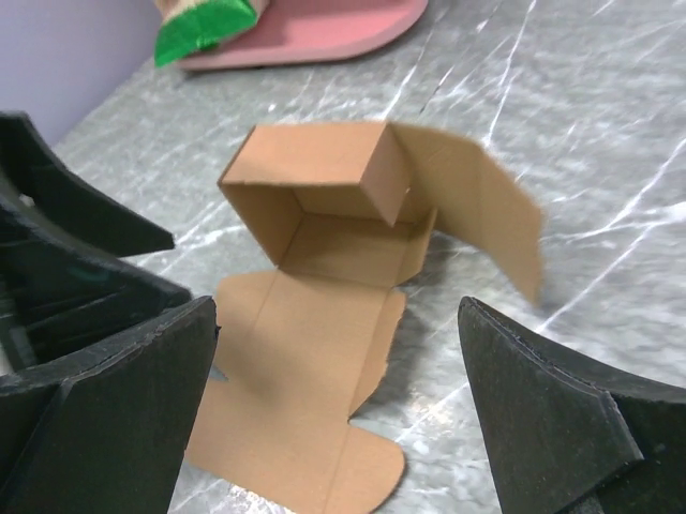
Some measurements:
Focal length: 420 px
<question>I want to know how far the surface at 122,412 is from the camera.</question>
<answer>approximately 89 mm</answer>
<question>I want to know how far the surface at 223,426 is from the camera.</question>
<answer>approximately 302 mm</answer>
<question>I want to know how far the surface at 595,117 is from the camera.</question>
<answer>approximately 349 mm</answer>
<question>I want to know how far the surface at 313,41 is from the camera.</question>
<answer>approximately 495 mm</answer>
